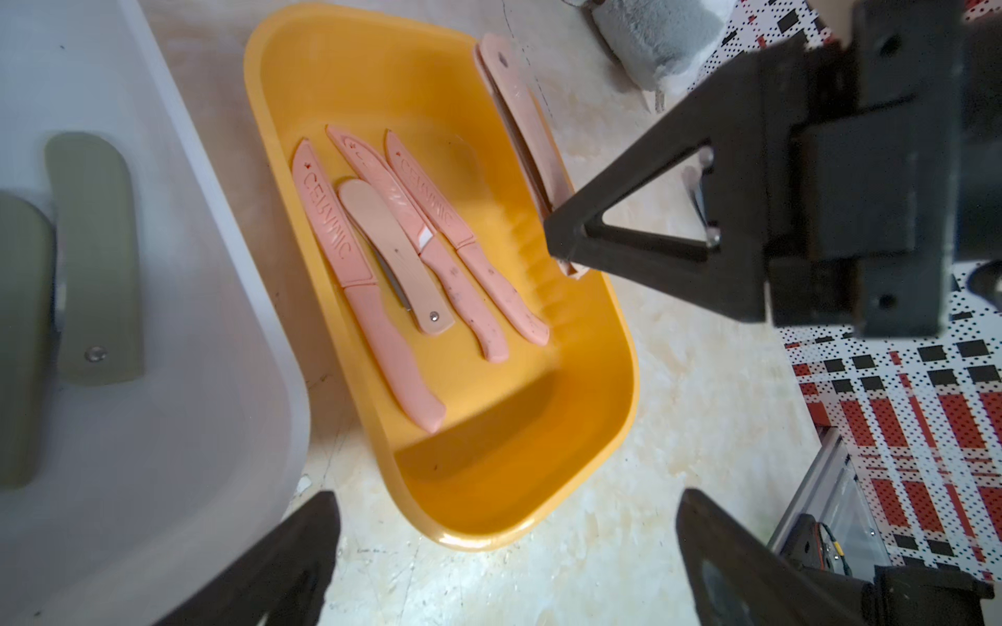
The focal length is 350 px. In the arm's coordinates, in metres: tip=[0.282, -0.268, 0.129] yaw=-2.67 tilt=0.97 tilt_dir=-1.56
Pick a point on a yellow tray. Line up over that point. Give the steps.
Yellow tray: at (370, 72)
Going straight down, the gripper lands at: (384, 481)
Error right in the picture ≈ -0.044 m
Error up in the picture ≈ 0.207 m
Picture right, in the arm's axes = (cos(yaw), sin(yaw)) = (cos(-2.67), sin(-2.67)) = (-0.891, -0.454)
Picture up, in the arm's axes = (-sin(yaw), cos(yaw)) = (0.454, -0.891)
Move = error right · picture right + error up · picture up = -0.044 · (-0.891, -0.454) + 0.207 · (0.454, -0.891) = (0.133, -0.164) m
Target = tip + move = (0.282, -0.268) + (0.133, -0.164) = (0.415, -0.432) m
Distance to move = √(0.133² + (-0.164)²) = 0.211 m
Lined up before the move (within 0.02 m)? 0.211 ≥ 0.02, so no
